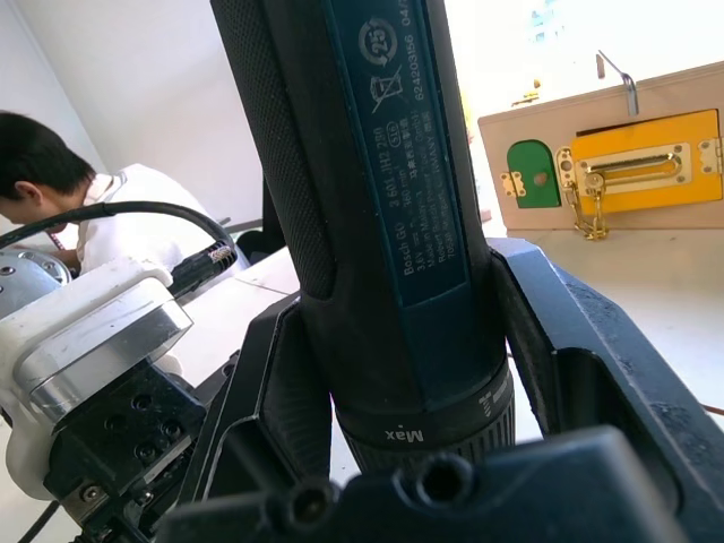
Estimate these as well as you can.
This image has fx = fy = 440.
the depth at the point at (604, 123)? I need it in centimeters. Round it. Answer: I'd estimate 37 centimeters.
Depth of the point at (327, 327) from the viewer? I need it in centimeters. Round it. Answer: Estimated at 7 centimeters.
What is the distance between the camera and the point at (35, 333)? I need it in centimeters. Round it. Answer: Approximately 10 centimeters.
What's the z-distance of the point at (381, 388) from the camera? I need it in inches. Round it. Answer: Roughly 3 inches.
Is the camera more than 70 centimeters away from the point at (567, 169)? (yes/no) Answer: no
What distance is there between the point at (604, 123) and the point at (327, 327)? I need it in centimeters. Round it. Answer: Around 39 centimeters.
